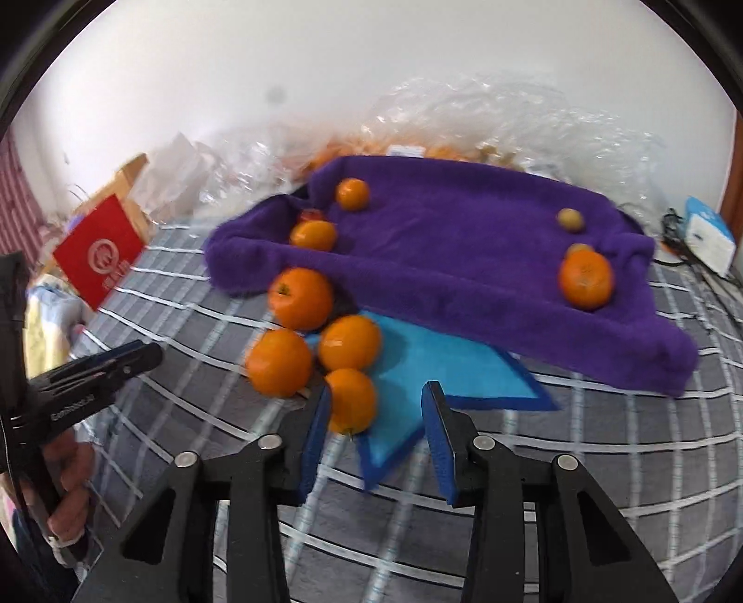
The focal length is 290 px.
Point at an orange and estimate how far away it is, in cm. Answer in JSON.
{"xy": [351, 401], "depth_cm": 12.7}
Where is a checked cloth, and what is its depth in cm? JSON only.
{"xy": [604, 418], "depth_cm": 11.8}
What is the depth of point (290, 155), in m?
0.335
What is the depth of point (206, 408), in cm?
15.3
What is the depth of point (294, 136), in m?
0.359
